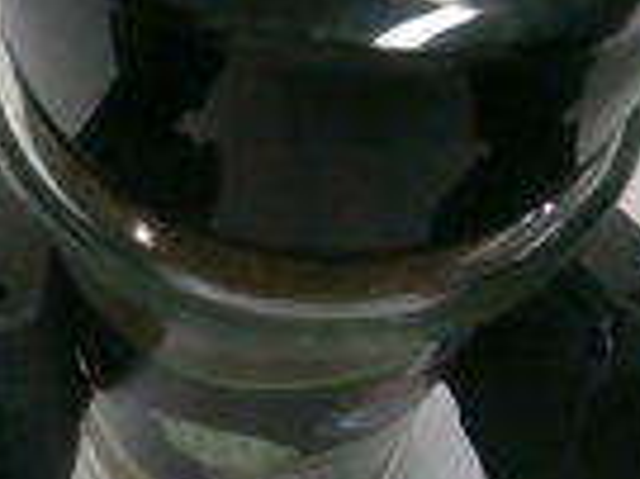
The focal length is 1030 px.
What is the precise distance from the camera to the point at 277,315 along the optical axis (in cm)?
5.2

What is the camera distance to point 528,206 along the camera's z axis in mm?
52

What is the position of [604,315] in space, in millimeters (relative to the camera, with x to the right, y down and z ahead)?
(17, 5, 64)

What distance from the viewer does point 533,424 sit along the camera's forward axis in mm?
71

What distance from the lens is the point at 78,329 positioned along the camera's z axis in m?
0.069

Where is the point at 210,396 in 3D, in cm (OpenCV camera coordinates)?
(-0.7, 1.0, 6.4)

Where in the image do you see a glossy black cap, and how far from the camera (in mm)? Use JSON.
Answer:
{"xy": [305, 64], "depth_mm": 36}

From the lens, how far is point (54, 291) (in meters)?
0.064

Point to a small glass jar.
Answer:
(263,457)

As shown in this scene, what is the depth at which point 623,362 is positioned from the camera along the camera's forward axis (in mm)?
62

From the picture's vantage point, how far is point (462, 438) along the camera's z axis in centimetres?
13.5

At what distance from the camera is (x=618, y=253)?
0.072m

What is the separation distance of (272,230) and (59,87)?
0.012 meters
